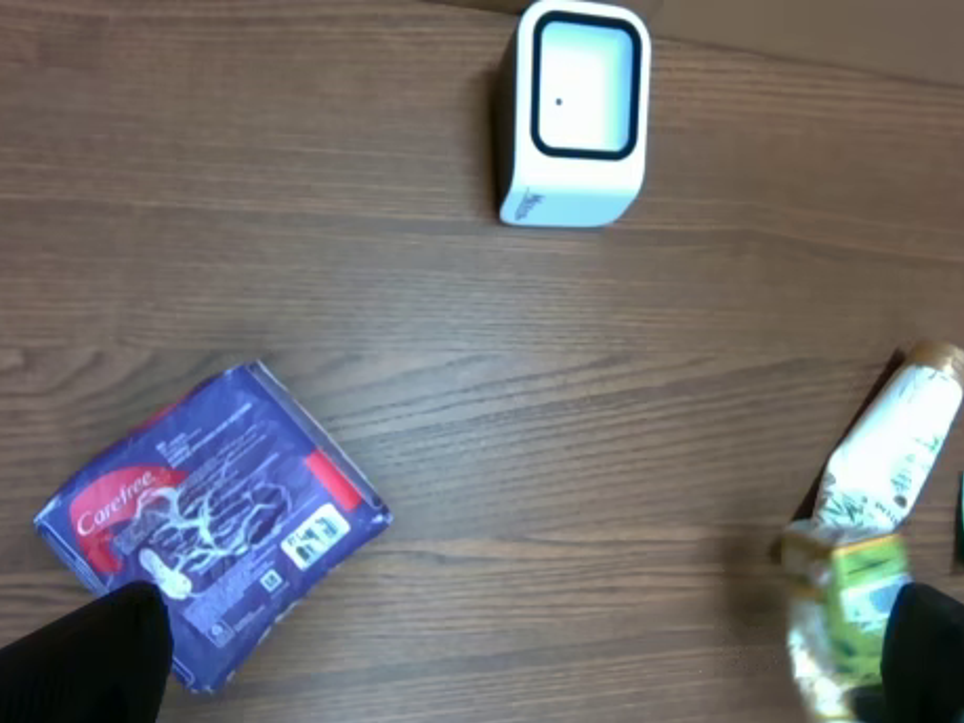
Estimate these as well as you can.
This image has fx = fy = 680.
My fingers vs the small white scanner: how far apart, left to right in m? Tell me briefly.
Probably 0.033 m to the right.
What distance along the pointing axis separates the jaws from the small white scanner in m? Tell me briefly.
0.383 m more.
